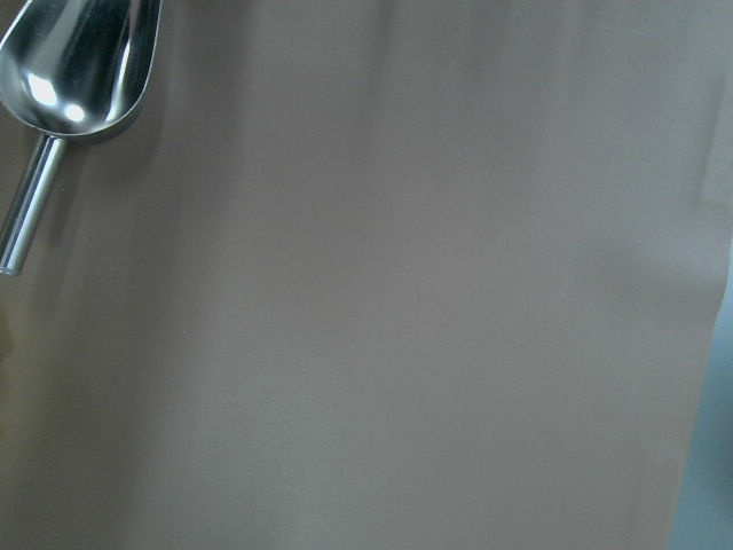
### Estimate the distance from the camera to the spot at pixel <520, 165>. Use m. Answer in a sentence.
The spot at pixel <520, 165> has a depth from the camera of 0.411 meters.

### Say the depth of the spot at pixel <556, 415>. Use m. Answer in a sentence.
The spot at pixel <556, 415> sits 0.424 meters from the camera.

### How far is it from the spot at pixel <259, 100> over to the spot at pixel <556, 415> (m)? Answer in a sentence.
The straight-line distance between the spot at pixel <259, 100> and the spot at pixel <556, 415> is 0.337 meters.

### How much distance separates the camera from the spot at pixel <521, 352> (m)? Answer in a sentence.
The estimated depth of the spot at pixel <521, 352> from the camera is 0.419 meters.

### Say the depth of the spot at pixel <353, 105>. Use m. Answer in a sentence.
From the lens, the spot at pixel <353, 105> is about 0.400 meters away.

### Let me know the depth of the spot at pixel <268, 76>. Use m. Answer in a sentence.
Relative to the camera, the spot at pixel <268, 76> sits at a depth of 0.395 meters.

### distance camera the spot at pixel <259, 100>
Use m. Answer in a sentence.
Relative to the camera, the spot at pixel <259, 100> sits at a depth of 0.395 meters.

### What's the distance from my viewpoint to the spot at pixel <286, 25> (m)? Answer in a sentence.
The spot at pixel <286, 25> appears at a camera distance of 0.393 meters.

